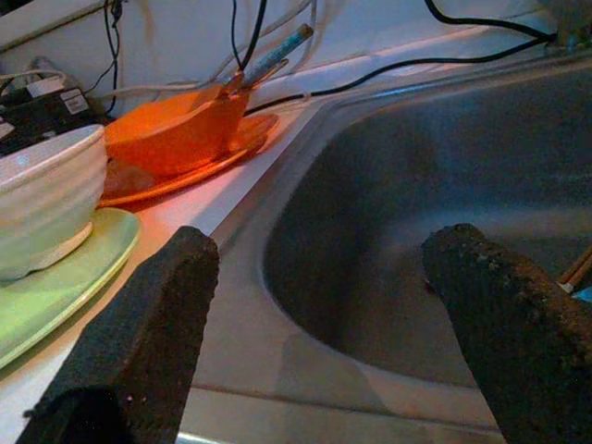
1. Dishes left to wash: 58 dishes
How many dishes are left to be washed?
There are 58 dishes left to be washed.
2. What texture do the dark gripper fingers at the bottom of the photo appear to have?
Rough and bumpy
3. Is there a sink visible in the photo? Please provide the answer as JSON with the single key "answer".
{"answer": "yes"}
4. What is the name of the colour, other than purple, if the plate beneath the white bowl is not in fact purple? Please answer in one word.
Green
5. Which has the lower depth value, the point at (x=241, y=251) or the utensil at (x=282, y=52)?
the point at (x=241, y=251)
